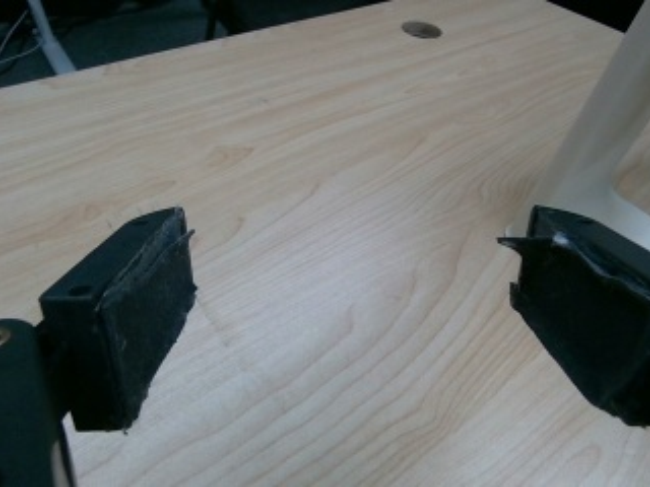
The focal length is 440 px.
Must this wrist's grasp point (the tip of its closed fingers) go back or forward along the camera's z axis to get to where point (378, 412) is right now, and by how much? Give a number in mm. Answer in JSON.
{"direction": "forward", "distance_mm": 109}

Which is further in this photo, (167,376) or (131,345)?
(167,376)

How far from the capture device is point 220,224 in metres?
0.291

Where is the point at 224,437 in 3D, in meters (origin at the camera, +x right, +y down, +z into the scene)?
(-0.046, 0.090, 0.203)

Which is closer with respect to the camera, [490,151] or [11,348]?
[11,348]

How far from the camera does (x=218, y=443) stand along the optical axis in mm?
201

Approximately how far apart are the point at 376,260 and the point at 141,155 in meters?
0.194

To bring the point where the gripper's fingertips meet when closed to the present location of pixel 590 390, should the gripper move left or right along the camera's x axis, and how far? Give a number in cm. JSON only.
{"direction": "right", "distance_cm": 4.4}

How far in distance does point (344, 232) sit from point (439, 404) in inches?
4.88

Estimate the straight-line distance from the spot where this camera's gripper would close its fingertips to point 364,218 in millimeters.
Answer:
200

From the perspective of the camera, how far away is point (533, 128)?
401 millimetres

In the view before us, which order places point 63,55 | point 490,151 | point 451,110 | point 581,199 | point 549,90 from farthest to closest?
point 63,55 > point 549,90 > point 451,110 > point 490,151 > point 581,199

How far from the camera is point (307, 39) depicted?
1.583 feet

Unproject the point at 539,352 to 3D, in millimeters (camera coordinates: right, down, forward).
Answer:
(121, 61, 247)

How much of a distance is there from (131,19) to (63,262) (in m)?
2.078

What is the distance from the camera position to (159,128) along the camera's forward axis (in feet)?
1.160

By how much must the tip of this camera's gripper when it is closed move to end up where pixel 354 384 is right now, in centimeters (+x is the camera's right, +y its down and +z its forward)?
(1.0, 7.7, 11.7)

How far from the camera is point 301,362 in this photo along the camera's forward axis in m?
0.231

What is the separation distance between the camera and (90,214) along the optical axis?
287mm

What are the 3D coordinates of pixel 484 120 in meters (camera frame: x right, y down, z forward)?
(0.147, -0.113, 0.404)

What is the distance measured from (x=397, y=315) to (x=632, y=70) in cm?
16.9

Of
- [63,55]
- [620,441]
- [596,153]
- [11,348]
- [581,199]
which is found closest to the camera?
[11,348]

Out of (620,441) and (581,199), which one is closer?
(620,441)

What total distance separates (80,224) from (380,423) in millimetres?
219

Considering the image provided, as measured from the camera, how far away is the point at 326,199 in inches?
12.40

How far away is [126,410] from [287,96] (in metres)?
0.365

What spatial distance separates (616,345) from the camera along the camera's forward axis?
76 millimetres
